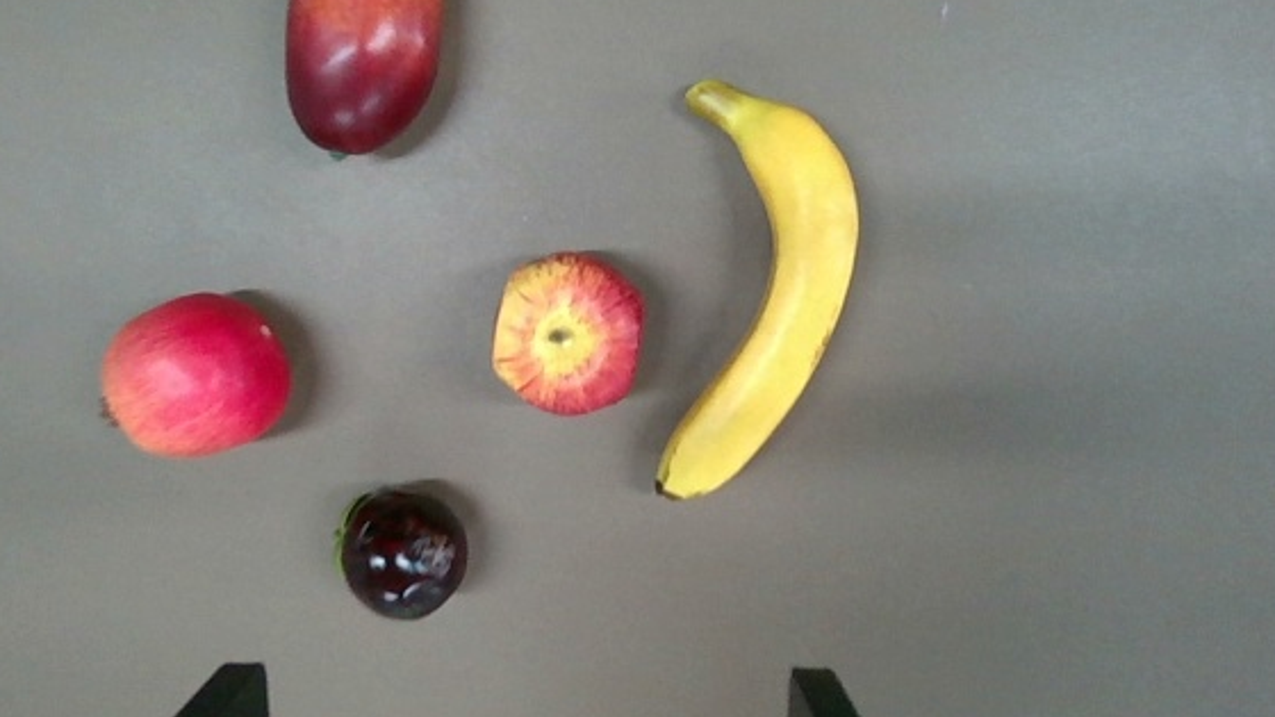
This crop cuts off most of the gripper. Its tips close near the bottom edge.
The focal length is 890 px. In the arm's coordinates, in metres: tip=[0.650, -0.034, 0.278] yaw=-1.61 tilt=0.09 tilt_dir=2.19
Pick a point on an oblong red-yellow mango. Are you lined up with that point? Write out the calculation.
Oblong red-yellow mango: at (367, 10)
Spot straight below the gripper: (604, 424)
Gap right in the picture ≈ -0.089 m
Gap up in the picture ≈ 0.185 m
Picture right, in the arm's axes = (cos(yaw), sin(yaw)) = (cos(-1.61), sin(-1.61)) = (-0.039, -0.999)
Picture up, in the arm's axes = (-sin(yaw), cos(yaw)) = (0.999, -0.039)
Move = gap right * picture right + gap up * picture up = -0.089 * (-0.039, -0.999) + 0.185 * (0.999, -0.039) = (0.188, 0.082) m
Target = tip + move = (0.650, -0.034) + (0.188, 0.082) = (0.838, 0.048) m
Distance to move = sqrt(0.188^2 + 0.082^2) = 0.205 m
Lined up (within 0.02 m)? 0.205 >= 0.02, so no
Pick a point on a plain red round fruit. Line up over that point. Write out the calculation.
Plain red round fruit: at (196, 374)
Spot straight below the gripper: (604, 424)
Gap right in the picture ≈ -0.171 m
Gap up in the picture ≈ 0.037 m
Picture right, in the arm's axes = (cos(yaw), sin(yaw)) = (cos(-1.61), sin(-1.61)) = (-0.039, -0.999)
Picture up, in the arm's axes = (-sin(yaw), cos(yaw)) = (0.999, -0.039)
Move = gap right * picture right + gap up * picture up = -0.171 * (-0.039, -0.999) + 0.037 * (0.999, -0.039) = (0.044, 0.169) m
Target = tip + move = (0.650, -0.034) + (0.044, 0.169) = (0.694, 0.135) m
Distance to move = sqrt(0.044^2 + 0.169^2) = 0.175 m
Lined up to begin with (within 0.02 m)? 0.175 >= 0.02, so no
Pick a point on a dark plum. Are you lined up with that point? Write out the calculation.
Dark plum: at (406, 554)
Spot straight below the gripper: (604, 424)
Gap right in the picture ≈ -0.089 m
Gap up in the picture ≈ -0.050 m
Picture right, in the arm's axes = (cos(yaw), sin(yaw)) = (cos(-1.61), sin(-1.61)) = (-0.039, -0.999)
Picture up, in the arm's axes = (-sin(yaw), cos(yaw)) = (0.999, -0.039)
Move = gap right * picture right + gap up * picture up = -0.089 * (-0.039, -0.999) + (-0.050) * (0.999, -0.039) = (-0.046, 0.091) m
Target = tip + move = (0.650, -0.034) + (-0.046, 0.091) = (0.604, 0.057) m
Distance to move = sqrt((-0.046)^2 + 0.091^2) = 0.102 m
Lined up (within 0.02 m)? 0.102 >= 0.02, so no
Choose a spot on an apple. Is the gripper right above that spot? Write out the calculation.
Apple: at (570, 338)
Spot straight below the gripper: (604, 424)
Gap right in the picture ≈ -0.010 m
Gap up in the picture ≈ 0.050 m
Picture right, in the arm's axes = (cos(yaw), sin(yaw)) = (cos(-1.61), sin(-1.61)) = (-0.039, -0.999)
Picture up, in the arm's axes = (-sin(yaw), cos(yaw)) = (0.999, -0.039)
Move = gap right * picture right + gap up * picture up = -0.010 * (-0.039, -0.999) + 0.050 * (0.999, -0.039) = (0.050, 0.008) m
Target = tip + move = (0.650, -0.034) + (0.050, 0.008) = (0.700, -0.026) m
Distance to move = sqrt(0.050^2 + 0.008^2) = 0.051 m
Lined up (within 0.02 m)? 0.051 >= 0.02, so no
